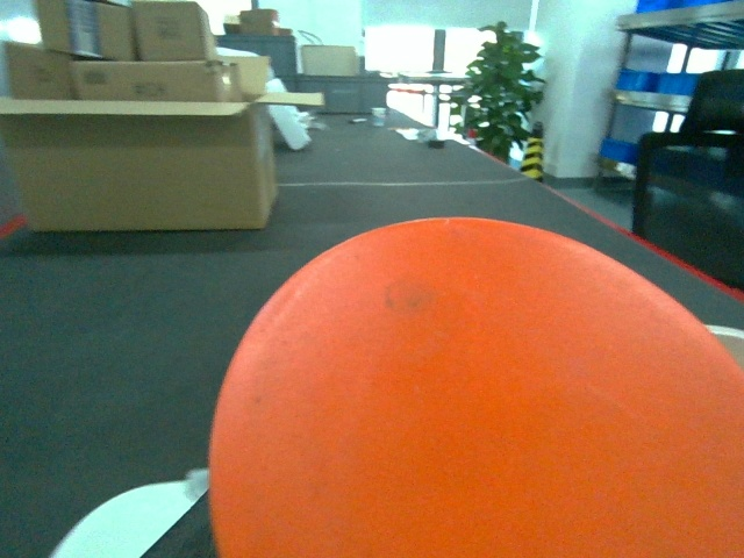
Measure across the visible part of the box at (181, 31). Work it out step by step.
Real size: about 14.1 cm
Edges: (135, 31), (209, 31)
Size in pixels = 209 - 135 = 74 px
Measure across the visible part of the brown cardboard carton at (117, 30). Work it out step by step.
Real size: about 5.6 cm
Edges: (100, 33), (132, 29)
Size in pixels = sqrt((132 - 100)^2 + (33 - 29)^2) = 32 px
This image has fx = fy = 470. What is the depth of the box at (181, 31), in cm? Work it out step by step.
Depth = focal length * real size / size in pixels = 470 * 14.1 / 74 = 89.6 cm
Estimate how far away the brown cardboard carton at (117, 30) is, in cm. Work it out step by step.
Depth = focal length * real size / size in pixels = 470 * 5.6 / 32 = 82.2 cm
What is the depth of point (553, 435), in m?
0.060
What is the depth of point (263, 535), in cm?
5.6
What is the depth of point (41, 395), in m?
0.515
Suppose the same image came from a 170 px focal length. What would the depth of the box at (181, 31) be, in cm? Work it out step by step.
Depth = focal length * real size / size in pixels = 170 * 14.1 / 74 = 32.4 cm
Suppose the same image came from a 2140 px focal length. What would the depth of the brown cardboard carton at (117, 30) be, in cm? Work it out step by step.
Depth = focal length * real size / size in pixels = 2140 * 5.6 / 32 = 374.5 cm
